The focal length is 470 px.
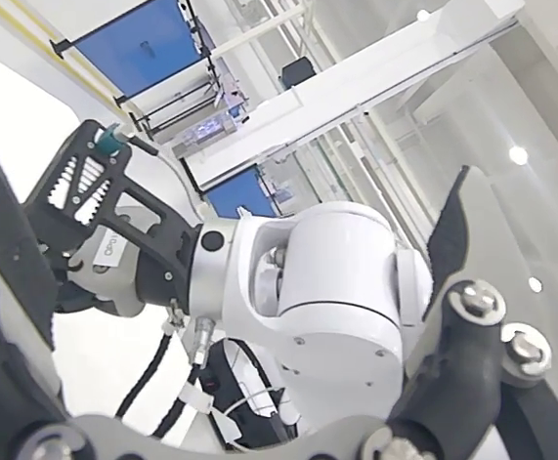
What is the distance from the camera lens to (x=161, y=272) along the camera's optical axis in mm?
298

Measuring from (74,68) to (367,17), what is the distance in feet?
12.587

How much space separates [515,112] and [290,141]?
7.652 ft

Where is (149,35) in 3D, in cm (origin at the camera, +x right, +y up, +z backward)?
(-109.6, 165.0, -370.9)

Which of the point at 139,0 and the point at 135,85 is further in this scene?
the point at 135,85

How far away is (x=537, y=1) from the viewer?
3889 millimetres

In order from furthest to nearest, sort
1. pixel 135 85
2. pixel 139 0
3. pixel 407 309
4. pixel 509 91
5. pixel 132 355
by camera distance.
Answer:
pixel 509 91 → pixel 135 85 → pixel 139 0 → pixel 132 355 → pixel 407 309

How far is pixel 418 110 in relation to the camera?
19.365 ft

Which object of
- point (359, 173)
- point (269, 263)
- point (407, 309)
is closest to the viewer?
point (407, 309)

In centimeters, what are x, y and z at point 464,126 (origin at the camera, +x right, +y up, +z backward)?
(216.7, 121.2, -557.5)

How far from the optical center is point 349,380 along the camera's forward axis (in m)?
0.291

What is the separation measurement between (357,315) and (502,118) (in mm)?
5502

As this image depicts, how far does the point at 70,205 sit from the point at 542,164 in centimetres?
551.6

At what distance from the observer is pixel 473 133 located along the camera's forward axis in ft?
18.043

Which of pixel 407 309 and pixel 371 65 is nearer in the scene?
pixel 407 309

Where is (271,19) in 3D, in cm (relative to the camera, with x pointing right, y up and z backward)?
(-7.2, 271.3, -573.0)

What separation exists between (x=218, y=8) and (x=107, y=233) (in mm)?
6009

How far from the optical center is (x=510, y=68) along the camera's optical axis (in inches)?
179.47

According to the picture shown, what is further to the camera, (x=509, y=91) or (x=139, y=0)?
(x=509, y=91)

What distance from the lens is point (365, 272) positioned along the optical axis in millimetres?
284

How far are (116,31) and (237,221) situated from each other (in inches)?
147.55

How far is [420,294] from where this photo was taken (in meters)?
0.284

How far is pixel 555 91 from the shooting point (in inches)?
170.32
